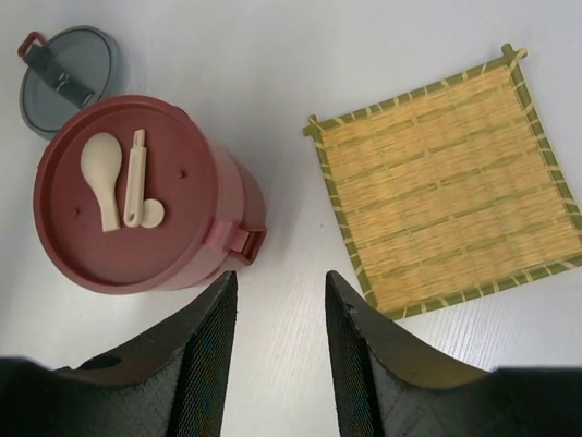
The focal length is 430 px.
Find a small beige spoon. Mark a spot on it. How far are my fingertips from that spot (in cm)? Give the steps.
Where the fingertips would meet: pixel (278, 275), depth ≈ 14.9 cm
Small beige spoon: pixel (100, 156), depth ≈ 31.4 cm
Forward = object depth - fingertip depth = 31.4 - 14.9 = 16.5 cm
Right of the fingertips ≈ -13.5 cm
Down from the fingertips ≈ -6.5 cm
Straight-line distance = sqrt(forward^2 + right^2 + down^2) = sqrt(16.5^2 + (-13.5)^2 + (-6.5)^2) = 22.3 cm
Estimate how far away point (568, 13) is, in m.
0.42
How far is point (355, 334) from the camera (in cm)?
9.3
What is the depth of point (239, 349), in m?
0.44
